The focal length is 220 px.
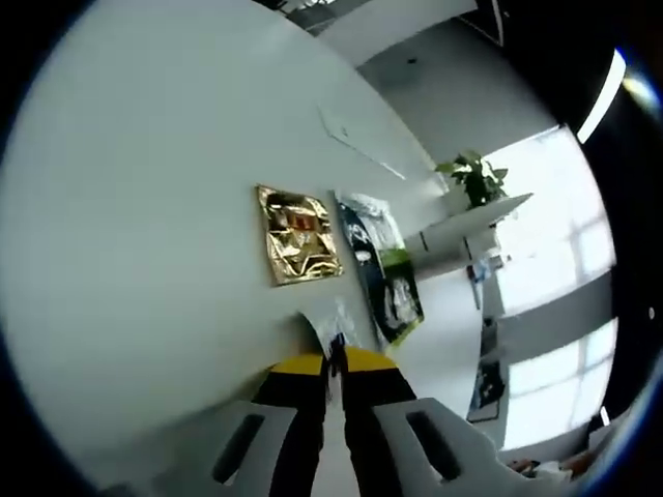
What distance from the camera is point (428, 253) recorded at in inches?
9.45

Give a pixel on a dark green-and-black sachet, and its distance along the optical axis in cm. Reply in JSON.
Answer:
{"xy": [379, 275], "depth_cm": 19.7}

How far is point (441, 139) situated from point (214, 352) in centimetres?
275.8

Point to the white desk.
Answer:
(135, 259)

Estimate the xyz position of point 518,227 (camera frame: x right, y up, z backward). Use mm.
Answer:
(1935, 225, -1718)

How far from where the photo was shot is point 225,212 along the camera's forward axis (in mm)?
108

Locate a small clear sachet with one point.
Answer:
(329, 330)

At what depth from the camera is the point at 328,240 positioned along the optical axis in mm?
163

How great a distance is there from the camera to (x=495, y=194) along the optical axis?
0.792 metres

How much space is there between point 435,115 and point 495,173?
1869mm

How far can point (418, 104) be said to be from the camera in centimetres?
220.6

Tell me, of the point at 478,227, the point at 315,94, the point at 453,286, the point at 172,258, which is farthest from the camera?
the point at 453,286

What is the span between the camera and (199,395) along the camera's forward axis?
0.065 m

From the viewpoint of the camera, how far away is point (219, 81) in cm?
12.7

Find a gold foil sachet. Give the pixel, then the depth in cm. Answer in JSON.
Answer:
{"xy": [300, 236], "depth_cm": 14.2}

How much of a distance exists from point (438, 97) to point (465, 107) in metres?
0.366

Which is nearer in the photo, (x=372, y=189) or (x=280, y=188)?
(x=280, y=188)

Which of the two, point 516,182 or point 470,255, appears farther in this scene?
point 516,182

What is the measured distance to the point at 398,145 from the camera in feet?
1.803

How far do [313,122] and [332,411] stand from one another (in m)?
0.269

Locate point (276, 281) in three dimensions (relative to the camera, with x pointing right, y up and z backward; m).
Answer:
(-0.033, -0.018, -0.119)
